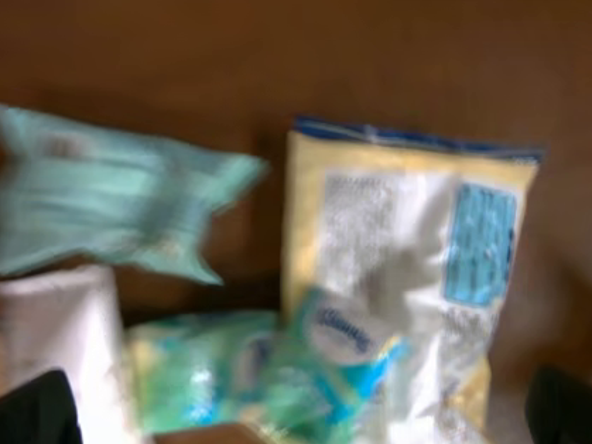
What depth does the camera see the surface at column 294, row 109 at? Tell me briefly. Depth: 28 centimetres.
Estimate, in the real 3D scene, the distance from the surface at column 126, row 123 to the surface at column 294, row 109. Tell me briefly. That's roughly 10 centimetres.
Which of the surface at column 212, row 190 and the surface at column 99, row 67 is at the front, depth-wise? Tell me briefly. The surface at column 212, row 190 is nearer.
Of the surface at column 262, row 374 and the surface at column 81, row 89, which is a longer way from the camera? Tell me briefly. The surface at column 81, row 89 is further.
